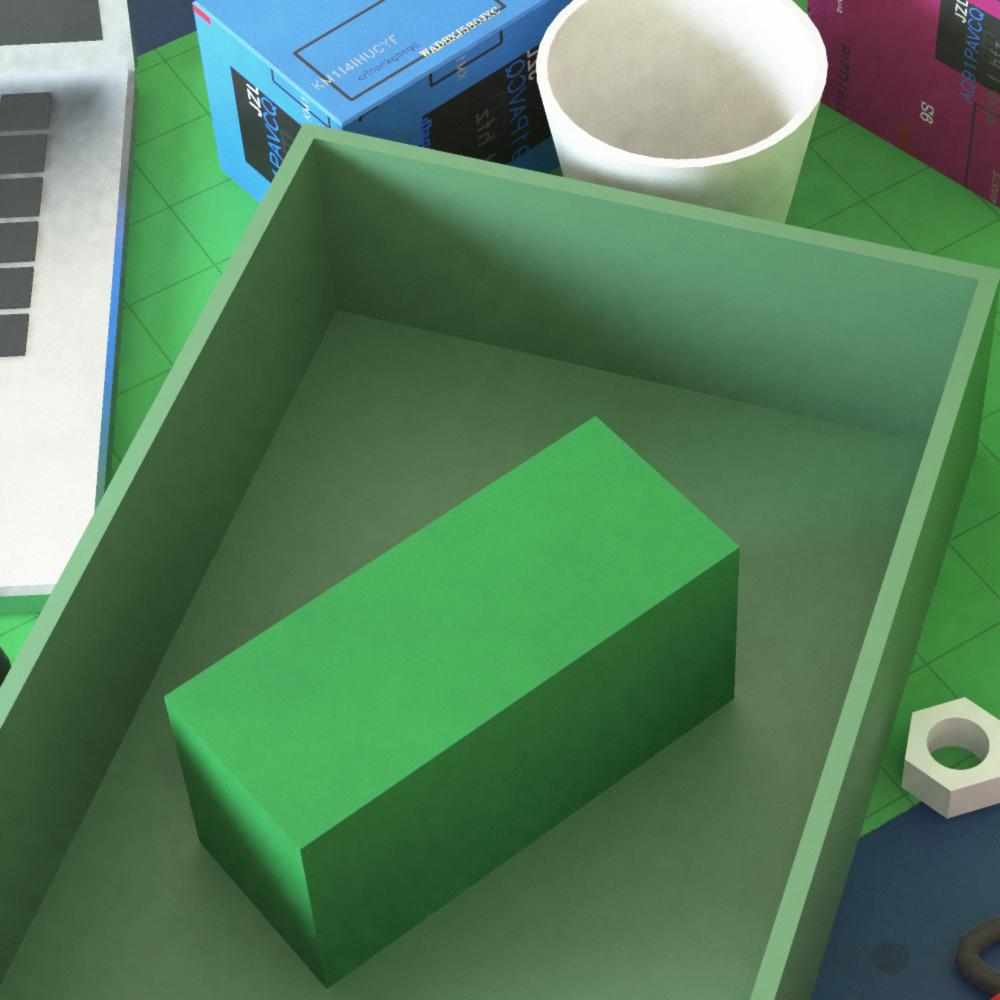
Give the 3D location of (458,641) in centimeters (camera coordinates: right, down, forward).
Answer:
(-1.0, 3.5, 69.1)

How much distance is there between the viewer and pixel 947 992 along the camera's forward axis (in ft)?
2.31

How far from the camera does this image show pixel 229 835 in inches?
27.79

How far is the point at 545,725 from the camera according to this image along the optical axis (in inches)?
27.44

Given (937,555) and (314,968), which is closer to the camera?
(314,968)

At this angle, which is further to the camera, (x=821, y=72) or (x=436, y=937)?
(x=821, y=72)

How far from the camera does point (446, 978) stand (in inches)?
27.92

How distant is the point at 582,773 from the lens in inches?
28.60

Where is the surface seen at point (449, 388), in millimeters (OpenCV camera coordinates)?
(-15, -33, 830)

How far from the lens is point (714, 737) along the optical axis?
75.0 centimetres

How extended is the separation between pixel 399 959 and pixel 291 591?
0.397 ft

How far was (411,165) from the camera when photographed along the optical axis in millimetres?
790

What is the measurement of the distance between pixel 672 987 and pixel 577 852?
0.150 ft

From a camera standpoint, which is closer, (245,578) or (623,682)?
(623,682)

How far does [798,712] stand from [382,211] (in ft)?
0.62

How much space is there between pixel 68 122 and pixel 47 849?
270 millimetres

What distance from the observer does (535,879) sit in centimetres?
72.6
